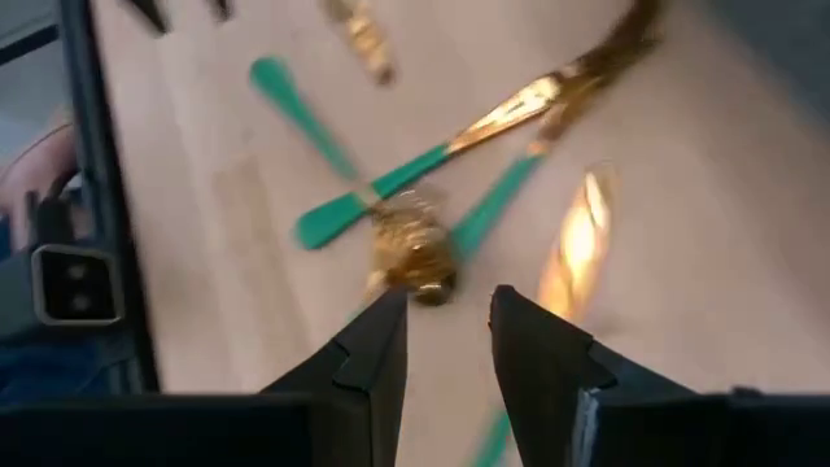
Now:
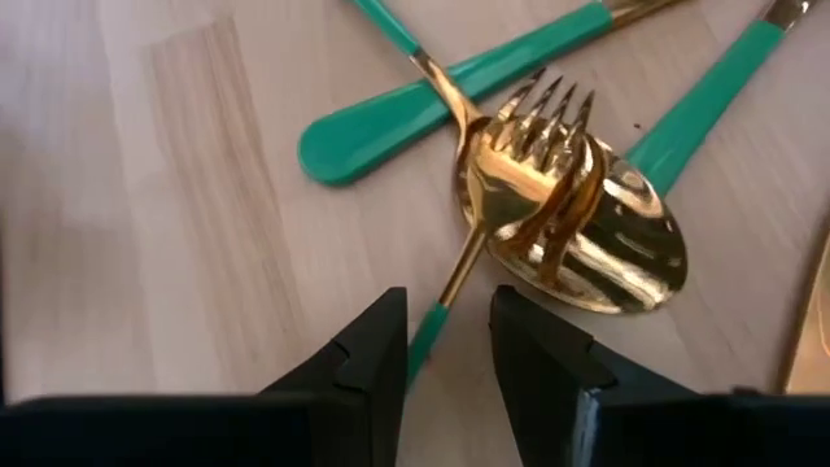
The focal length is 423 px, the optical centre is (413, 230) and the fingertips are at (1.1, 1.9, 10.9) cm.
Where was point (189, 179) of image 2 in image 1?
[240, 247]
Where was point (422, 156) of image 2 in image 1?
[357, 231]
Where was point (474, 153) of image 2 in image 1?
[384, 228]
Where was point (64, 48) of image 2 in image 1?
[167, 170]
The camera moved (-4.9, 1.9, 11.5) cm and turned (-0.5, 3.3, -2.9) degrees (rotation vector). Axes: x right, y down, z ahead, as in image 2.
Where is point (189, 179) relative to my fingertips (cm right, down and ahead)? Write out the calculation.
Match in image 1: (240, 247)
Lens distortion: small
With the camera's turn undone = (240, 247) rotated by (0.5, -3.3, 2.9) degrees = (210, 234)
Shift in y = 234 - 179 = 55 px
Pixels from centre = 234 - 230 = 4 px
Depth = (focal length * move down - pixels from centre * move ahead) / shift = (423 * 1.9 - 4 * 11.5) / 55 = (803.7 - 46) / 55 = 757.7 / 55 = 13.8 cm
Right of the camera = (x - centre x) * depth / focal length = (189 - 413) * 13.8 / 423 = -7.3 cm
Down from the camera = (y - centre y) * depth / focal length = (179 - 230) * 13.8 / 423 = -1.7 cm
Offset = (right, down, depth) - fingertips = (-7.3, -1.7, 13.8) - (1.1, 1.9, 10.9) = (-8.4, -3.6, 2.9) cm
Between the fingers? no
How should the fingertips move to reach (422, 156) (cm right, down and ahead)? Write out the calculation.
Match in image 1: (357, 231)
Lens distortion: small
With the camera's turn undone = (357, 231) rotated by (0.5, -3.3, 2.9) degrees = (332, 224)
Shift in x = 332 - 422 = -90 px
Pixels from centre = 332 - 413 = -81 px
Depth = (focal length * move right - pixels from centre * move ahead) / shift = (423 * (-4.9) - (-81) * 11.5) / (-90) = (-2072.7 - (-931.5)) / (-90) = -1141.2 / (-90) = 12.7 cm
Right of the camera = (x - centre x) * depth / focal length = (422 - 413) * 12.7 / 423 = 0.3 cm
Down from the camera = (y - centre y) * depth / focal length = (156 - 230) * 12.7 / 423 = -2.2 cm
Offset = (right, down, depth) - fingertips = (0.3, -2.2, 12.7) - (1.1, 1.9, 10.9) = (-0.8, -4.1, 1.8) cm
Between the fingers? no
